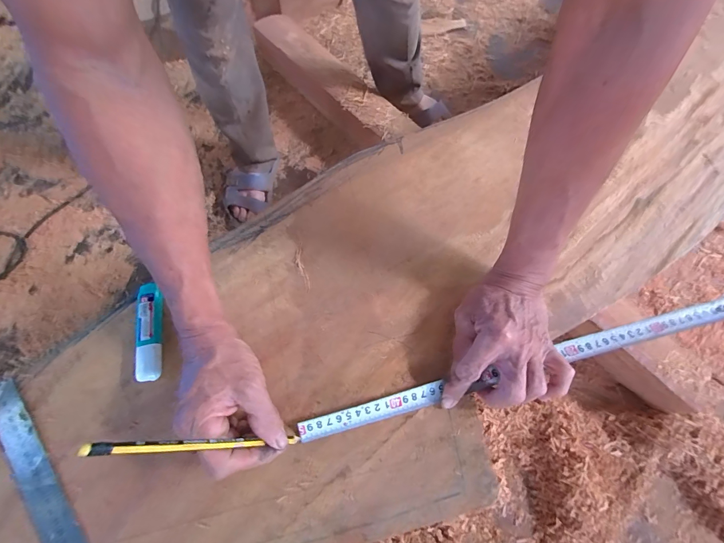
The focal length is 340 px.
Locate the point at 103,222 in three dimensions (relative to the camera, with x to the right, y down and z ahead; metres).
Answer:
(-0.624, -0.118, 0.827)

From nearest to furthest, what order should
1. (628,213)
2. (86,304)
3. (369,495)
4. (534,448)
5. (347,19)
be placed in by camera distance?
1. (369,495)
2. (628,213)
3. (534,448)
4. (86,304)
5. (347,19)

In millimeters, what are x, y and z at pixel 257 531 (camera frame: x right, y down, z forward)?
(-95, 237, 312)

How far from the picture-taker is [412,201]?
1.452 ft

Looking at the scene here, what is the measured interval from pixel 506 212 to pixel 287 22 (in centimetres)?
89.1

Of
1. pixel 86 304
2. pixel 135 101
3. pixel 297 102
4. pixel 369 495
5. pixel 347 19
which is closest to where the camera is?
pixel 135 101

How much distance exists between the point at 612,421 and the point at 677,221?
1.433ft

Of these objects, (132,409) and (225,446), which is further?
(132,409)

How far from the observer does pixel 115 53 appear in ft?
0.806

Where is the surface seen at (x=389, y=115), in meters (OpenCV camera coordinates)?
(0.066, -0.379, 0.834)

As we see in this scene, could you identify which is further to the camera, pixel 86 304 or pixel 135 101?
pixel 86 304

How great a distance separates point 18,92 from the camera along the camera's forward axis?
992mm

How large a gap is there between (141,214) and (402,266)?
0.270 m

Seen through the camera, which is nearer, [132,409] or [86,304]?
[132,409]

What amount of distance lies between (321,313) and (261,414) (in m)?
0.125

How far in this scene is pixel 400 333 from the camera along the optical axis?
380 mm

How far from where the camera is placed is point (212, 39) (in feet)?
1.794

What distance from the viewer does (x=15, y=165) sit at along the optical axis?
0.885m

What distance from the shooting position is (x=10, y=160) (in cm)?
88.4

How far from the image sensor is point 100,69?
244 mm

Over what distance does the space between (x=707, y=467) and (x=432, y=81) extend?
1.089m

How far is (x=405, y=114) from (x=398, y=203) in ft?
1.732

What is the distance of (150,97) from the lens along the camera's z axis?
27.9cm
